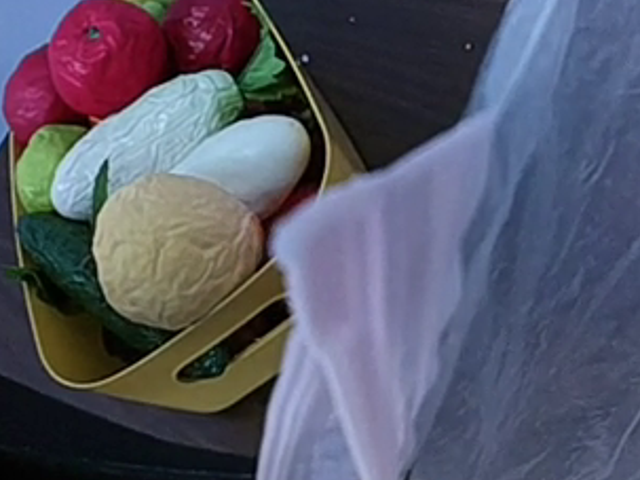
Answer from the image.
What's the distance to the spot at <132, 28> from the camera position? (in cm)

39.3 cm.

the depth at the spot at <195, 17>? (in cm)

42.8 cm.

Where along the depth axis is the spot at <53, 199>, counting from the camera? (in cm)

41.0 cm.

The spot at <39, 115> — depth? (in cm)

46.2 cm.

